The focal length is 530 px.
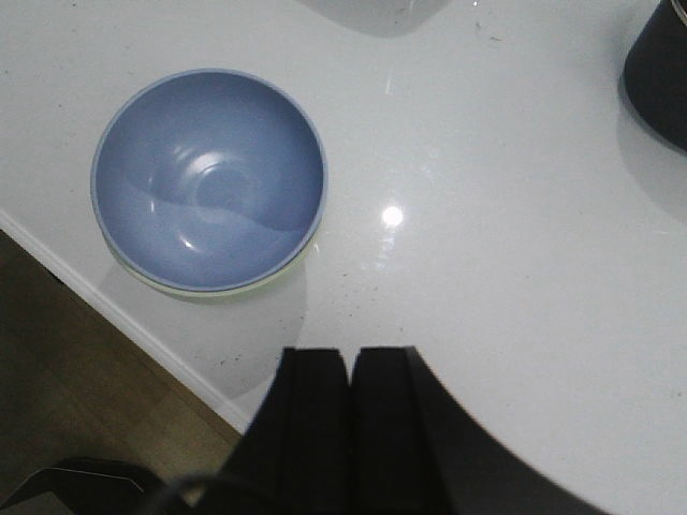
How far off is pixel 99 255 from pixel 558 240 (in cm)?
32.8

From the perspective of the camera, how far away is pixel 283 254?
32.9cm

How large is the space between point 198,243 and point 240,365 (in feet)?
0.278

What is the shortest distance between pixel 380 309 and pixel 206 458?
2.510 feet

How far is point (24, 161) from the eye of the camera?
15.66 inches

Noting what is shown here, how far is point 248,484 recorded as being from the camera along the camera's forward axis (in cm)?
7.6

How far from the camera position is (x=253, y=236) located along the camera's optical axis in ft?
1.157

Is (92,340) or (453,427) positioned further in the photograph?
(92,340)

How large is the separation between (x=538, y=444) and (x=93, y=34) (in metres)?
0.472

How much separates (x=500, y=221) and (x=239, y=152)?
19.7cm

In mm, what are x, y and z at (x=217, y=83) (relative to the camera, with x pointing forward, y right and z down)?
(324, -75, -99)

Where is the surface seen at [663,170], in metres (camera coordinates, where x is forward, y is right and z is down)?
(0.430, 0.261, -0.061)

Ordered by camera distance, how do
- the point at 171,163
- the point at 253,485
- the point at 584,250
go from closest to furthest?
the point at 253,485
the point at 171,163
the point at 584,250

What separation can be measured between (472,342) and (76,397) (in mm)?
921

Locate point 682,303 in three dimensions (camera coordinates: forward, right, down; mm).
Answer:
(373, 239, 41)

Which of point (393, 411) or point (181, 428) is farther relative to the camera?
point (181, 428)

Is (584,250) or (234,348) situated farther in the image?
(584,250)

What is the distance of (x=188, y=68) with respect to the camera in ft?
1.484

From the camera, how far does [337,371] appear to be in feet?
0.339

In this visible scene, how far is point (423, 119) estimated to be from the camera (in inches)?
17.36

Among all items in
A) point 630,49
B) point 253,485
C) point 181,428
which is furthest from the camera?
point 181,428

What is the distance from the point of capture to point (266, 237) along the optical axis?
350 mm

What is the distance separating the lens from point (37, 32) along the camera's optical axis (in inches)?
18.10
